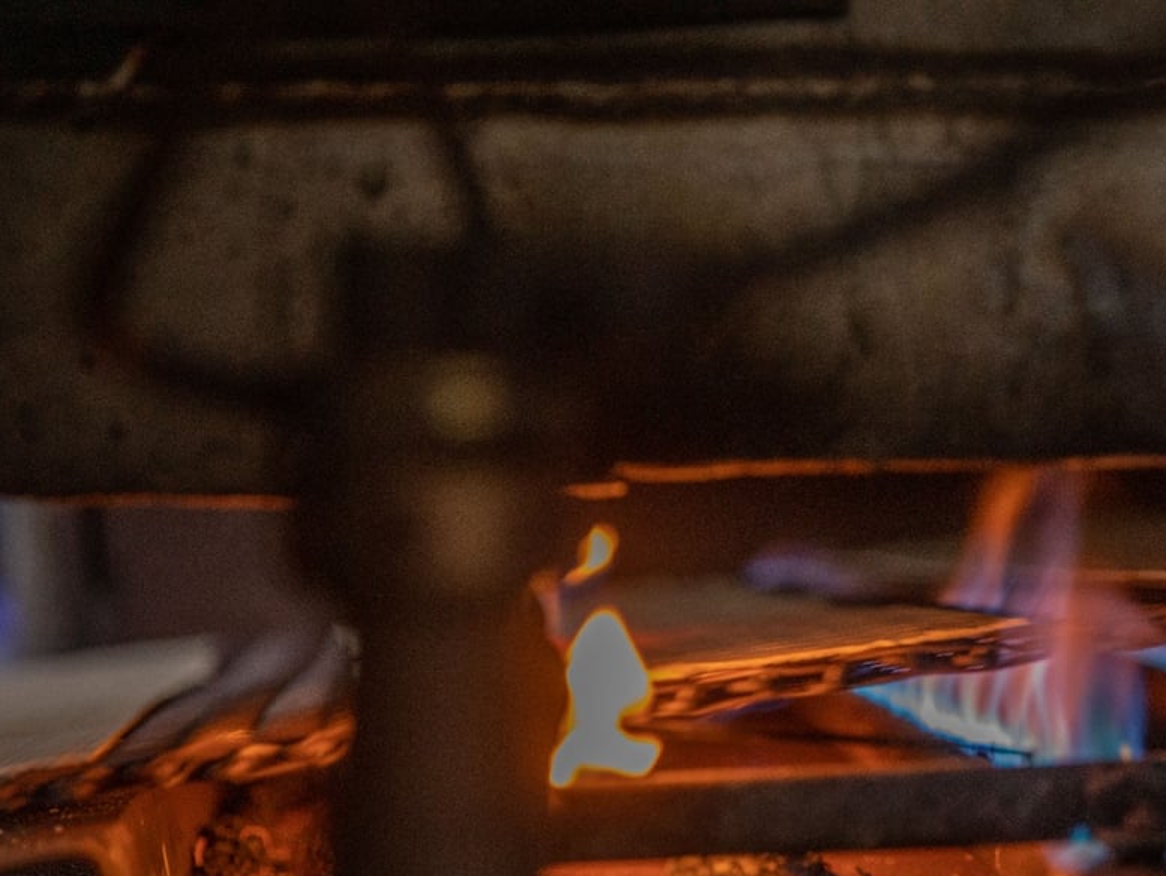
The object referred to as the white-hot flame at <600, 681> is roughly 0.071 meters long.
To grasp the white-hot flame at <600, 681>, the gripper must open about 0.025 meters.
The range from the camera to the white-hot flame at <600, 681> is 0.559 meters.
